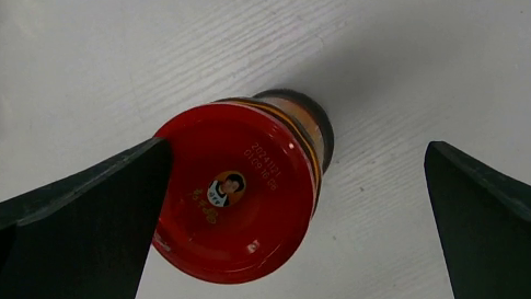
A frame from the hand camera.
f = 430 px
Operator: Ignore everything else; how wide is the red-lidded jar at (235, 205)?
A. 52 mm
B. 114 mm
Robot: A
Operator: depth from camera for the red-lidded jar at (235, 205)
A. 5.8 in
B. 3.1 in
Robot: A
